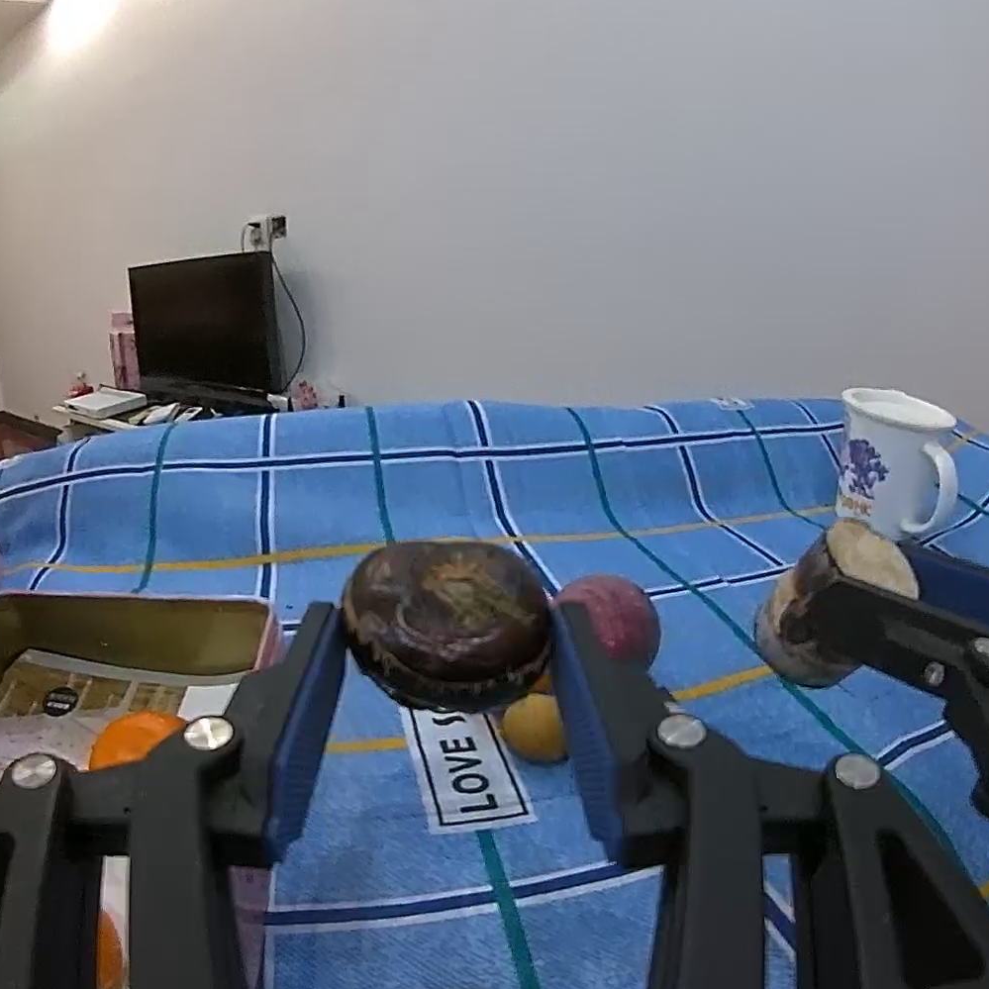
To fit around the dark wrinkly fruit @ 449,626, the fingers should spread 3.8 cm.
The camera is separated from the dark wrinkly fruit @ 449,626 by 10.6 cm.
